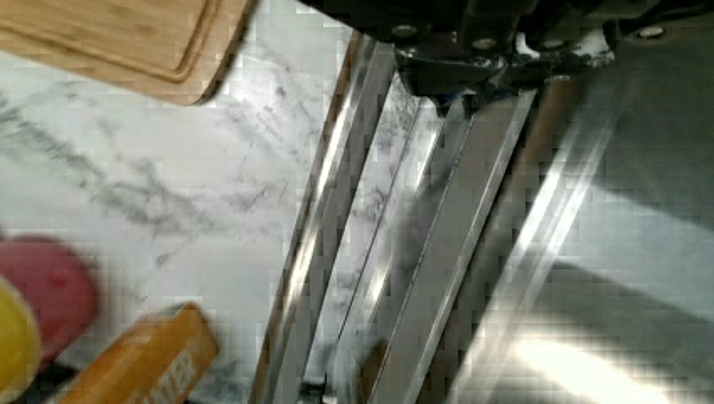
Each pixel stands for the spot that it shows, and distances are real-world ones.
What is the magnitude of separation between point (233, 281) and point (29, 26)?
0.754 ft

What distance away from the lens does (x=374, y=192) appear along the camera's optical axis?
1.300 feet

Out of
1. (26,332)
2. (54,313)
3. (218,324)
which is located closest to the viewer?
(26,332)

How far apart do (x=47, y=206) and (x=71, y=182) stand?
0.092ft

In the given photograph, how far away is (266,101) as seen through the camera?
1.255 feet

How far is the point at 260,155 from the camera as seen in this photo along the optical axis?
391mm

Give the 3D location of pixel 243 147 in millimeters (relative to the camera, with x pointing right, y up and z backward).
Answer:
(-91, 37, -390)

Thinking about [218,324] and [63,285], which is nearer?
[63,285]

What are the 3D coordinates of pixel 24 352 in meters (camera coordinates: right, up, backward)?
(-0.216, -0.099, -0.329)

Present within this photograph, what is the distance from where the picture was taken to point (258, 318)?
16.52 inches

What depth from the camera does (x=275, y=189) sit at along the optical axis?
0.397 meters

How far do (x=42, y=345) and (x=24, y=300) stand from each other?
3.4cm

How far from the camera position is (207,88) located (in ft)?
1.188

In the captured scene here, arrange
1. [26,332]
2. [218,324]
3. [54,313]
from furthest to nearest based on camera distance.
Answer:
[218,324] > [54,313] > [26,332]

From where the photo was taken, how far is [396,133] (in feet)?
1.267

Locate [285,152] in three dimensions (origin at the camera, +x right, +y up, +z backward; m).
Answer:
(-0.060, 0.033, -0.391)

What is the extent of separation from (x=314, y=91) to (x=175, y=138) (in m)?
0.110

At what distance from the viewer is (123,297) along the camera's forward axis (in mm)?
418

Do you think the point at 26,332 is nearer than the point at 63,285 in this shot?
Yes

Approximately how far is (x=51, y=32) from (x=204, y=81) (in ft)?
0.354

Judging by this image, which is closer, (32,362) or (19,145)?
(32,362)

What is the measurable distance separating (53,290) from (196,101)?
0.168 m

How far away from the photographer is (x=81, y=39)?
1.166 ft
